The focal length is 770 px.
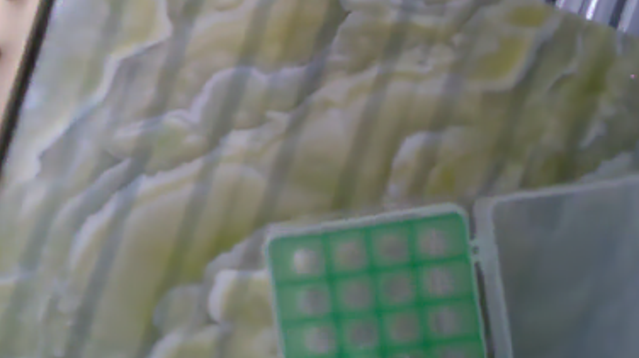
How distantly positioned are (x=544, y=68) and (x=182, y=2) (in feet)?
0.712

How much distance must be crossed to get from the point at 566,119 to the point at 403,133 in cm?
9.7

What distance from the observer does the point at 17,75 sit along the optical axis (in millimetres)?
460

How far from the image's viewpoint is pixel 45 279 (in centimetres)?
46.9

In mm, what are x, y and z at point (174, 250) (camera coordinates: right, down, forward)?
(-85, 42, 464)

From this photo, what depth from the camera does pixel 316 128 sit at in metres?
0.455

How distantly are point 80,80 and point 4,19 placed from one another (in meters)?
0.053

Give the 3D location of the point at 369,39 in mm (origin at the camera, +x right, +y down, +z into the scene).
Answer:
(30, -82, 451)

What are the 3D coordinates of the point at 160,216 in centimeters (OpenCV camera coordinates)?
(-9.3, 2.2, 46.3)

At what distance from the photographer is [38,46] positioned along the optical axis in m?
0.463

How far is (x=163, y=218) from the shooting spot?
463 millimetres

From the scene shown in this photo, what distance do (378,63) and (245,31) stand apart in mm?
80

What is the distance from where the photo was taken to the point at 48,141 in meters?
0.465

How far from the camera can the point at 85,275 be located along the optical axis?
18.40 inches

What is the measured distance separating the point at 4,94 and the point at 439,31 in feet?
0.834

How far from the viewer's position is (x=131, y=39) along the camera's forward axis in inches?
18.11

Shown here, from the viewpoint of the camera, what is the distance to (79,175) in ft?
1.526

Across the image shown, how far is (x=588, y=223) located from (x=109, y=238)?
284mm
